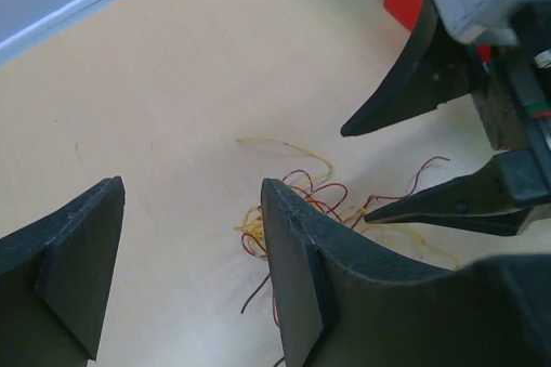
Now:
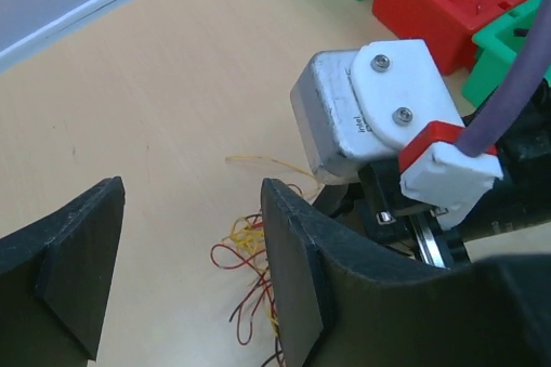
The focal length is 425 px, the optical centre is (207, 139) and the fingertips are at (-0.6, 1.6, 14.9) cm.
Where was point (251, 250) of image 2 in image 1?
[261, 242]
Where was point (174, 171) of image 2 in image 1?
[181, 161]
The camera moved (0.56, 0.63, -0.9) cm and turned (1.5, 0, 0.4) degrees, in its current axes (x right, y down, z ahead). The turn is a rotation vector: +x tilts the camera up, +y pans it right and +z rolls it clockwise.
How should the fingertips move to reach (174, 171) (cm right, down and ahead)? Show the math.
Same point in image 1: (181, 161)
Lens distortion: small
Corrected for the turn = (181, 161) rotated by (-1.5, 0, -0.4) degrees = (181, 172)
Disparity in x = 181 − 174 = 7 px, too small to triangulate
Estimated depth ≈ 39.8 cm
Right of the camera = (x − centre x) × depth ÷ focal length = (174 − 207) × 39.8 ÷ 425 = -3.1 cm
Down from the camera = (y − centre y) × depth ÷ focal length = (171 − 139) × 39.8 ÷ 425 = 3.0 cm
From the fingertips = (right, down, depth) − fingertips = (-3.1, 3.0, 39.8) − (-0.6, 1.6, 14.9) = (-2.5, 1.4, 24.9) cm
Would closing now pinch that exact spot? no
